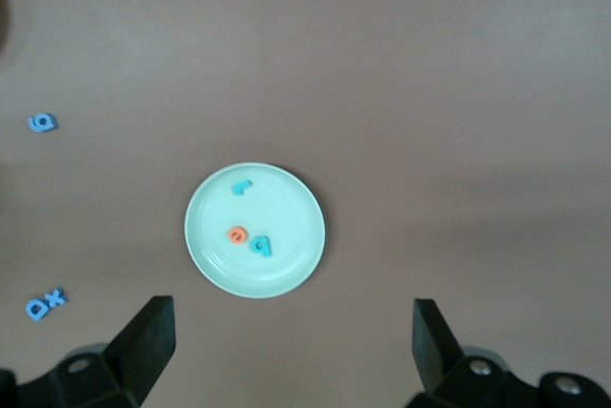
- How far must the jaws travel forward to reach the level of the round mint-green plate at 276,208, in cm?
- About 41.7 centimeters.
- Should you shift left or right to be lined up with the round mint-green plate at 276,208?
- Going by the photo, left.
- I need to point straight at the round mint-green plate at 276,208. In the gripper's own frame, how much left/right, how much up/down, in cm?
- The gripper should go 5.5 centimeters to the left and 5.8 centimeters down.
